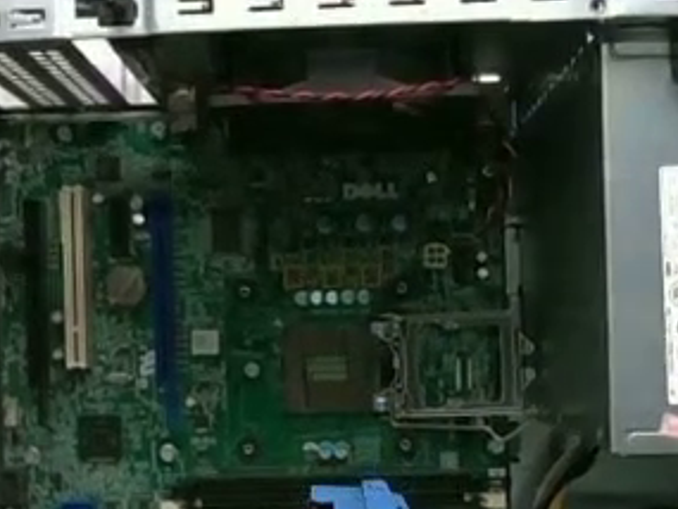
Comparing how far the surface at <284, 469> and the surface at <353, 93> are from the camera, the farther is the surface at <284, 469>.
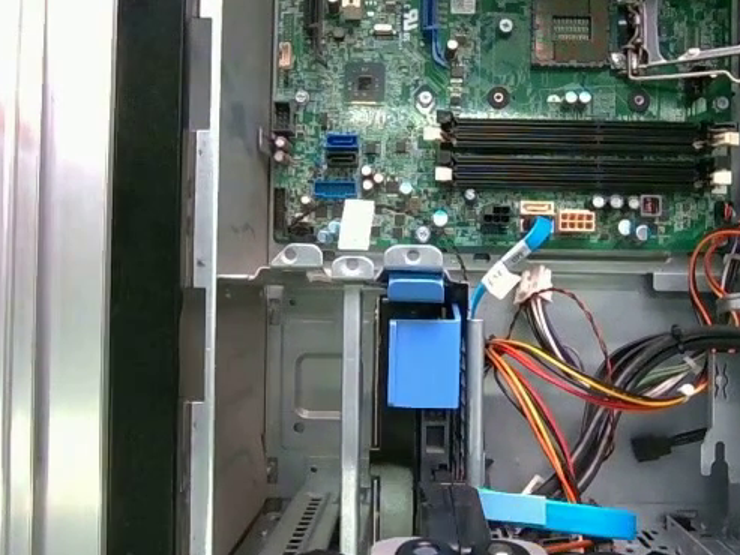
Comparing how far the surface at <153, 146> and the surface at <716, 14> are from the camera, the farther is the surface at <716, 14>.
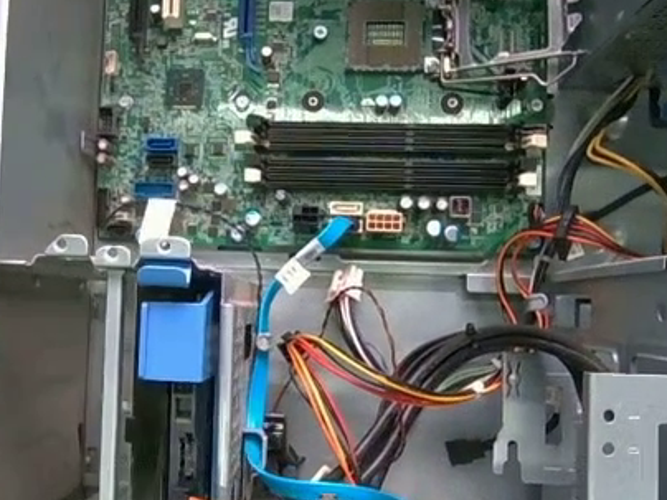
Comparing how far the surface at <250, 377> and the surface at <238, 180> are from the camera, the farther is the surface at <238, 180>.
